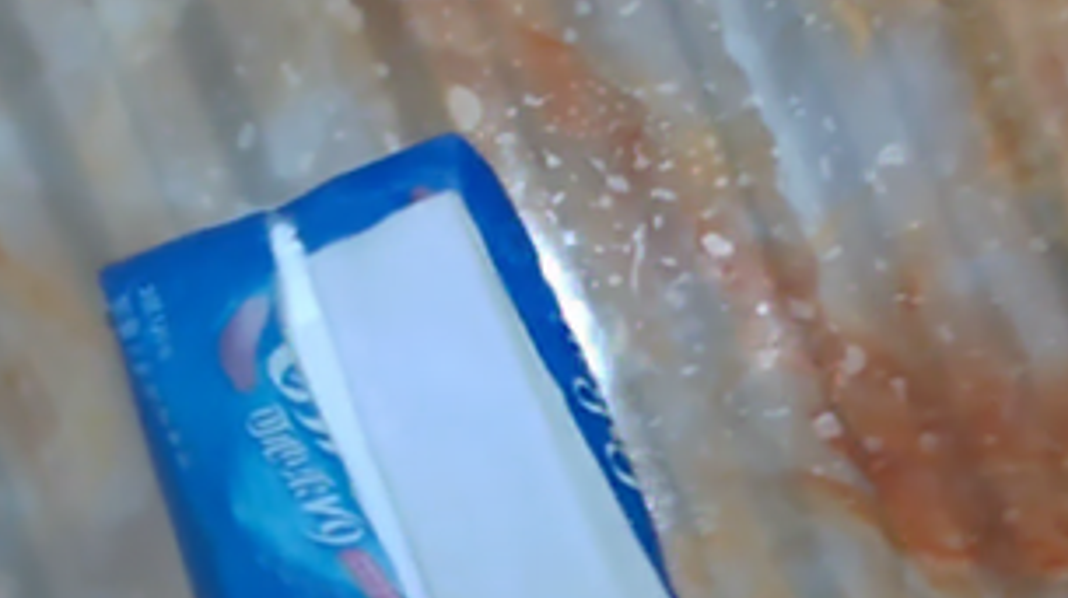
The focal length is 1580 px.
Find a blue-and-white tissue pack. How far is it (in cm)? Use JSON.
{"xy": [390, 466], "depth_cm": 33.4}
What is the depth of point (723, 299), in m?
0.397
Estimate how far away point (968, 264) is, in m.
0.397
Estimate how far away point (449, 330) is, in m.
0.339
